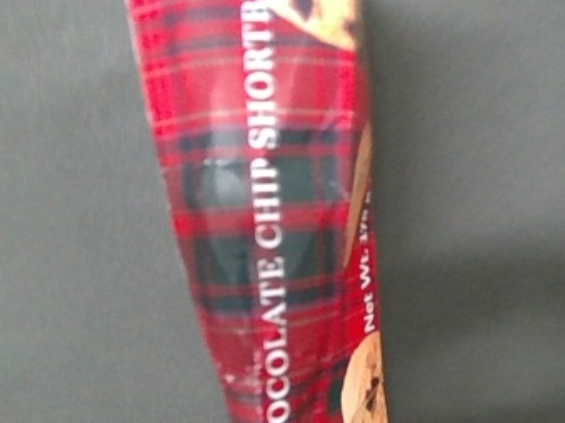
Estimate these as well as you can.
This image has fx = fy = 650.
Which is closer to the camera if you compare the spot at 357,312 and the spot at 169,303? Answer in a sentence. Comparing the spot at 357,312 with the spot at 169,303, the nearer to the camera is the spot at 357,312.
So how far away from us is the red cookie box located at 264,215 in this picture? Answer in a sentence. The distance from the camera to the red cookie box located at 264,215 comes out to 9.6 cm.
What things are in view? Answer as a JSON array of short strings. ["red plaid cookie box", "plain grey surface"]
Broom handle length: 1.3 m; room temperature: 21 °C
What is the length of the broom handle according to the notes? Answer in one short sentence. The broom handle is 1.3 m long.
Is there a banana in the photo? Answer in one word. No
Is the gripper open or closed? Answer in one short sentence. The gripper can't be seen in this photo, so there's no telling whether it's open or closed.
If you measured straight from the red cookie box located at 264,215 to the spot at 60,15 with a ruler, what would you get? Answer in a sentence. Measured in 3D, the distance from the red cookie box located at 264,215 to the spot at 60,15 is 14.5 cm.
